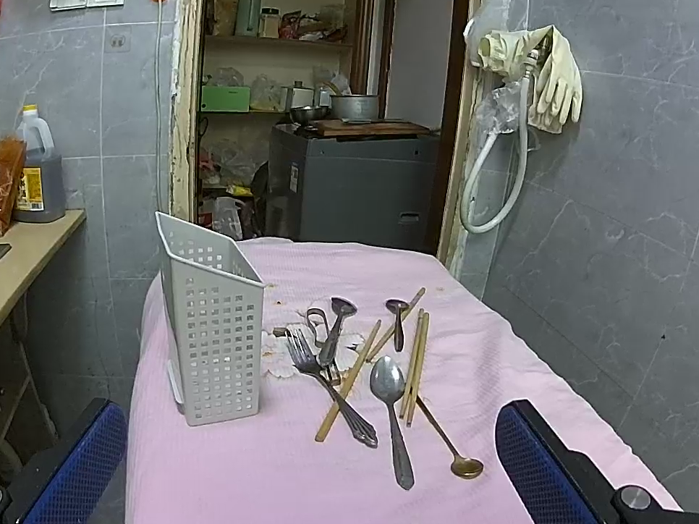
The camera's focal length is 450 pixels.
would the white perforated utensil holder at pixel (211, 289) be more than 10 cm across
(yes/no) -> no
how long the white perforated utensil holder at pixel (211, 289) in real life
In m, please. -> around 0.18 m
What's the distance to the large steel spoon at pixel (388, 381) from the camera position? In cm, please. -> around 44 cm
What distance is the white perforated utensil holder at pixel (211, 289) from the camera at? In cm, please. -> around 33 cm
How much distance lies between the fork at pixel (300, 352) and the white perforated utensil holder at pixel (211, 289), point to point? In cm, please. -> around 20 cm
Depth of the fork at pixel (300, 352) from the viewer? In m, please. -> around 0.50 m
